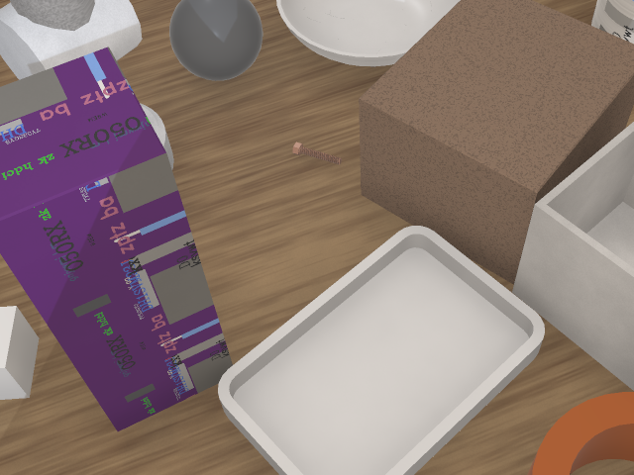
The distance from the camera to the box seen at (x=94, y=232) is 13.2in.
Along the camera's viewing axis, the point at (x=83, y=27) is 17.8in out.
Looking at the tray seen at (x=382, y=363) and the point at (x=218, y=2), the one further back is the point at (x=218, y=2).
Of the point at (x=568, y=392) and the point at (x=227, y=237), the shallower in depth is the point at (x=568, y=392).
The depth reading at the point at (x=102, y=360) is 16.0in.
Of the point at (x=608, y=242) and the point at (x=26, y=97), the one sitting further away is the point at (x=608, y=242).
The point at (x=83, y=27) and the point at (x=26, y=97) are 4.9in apart.
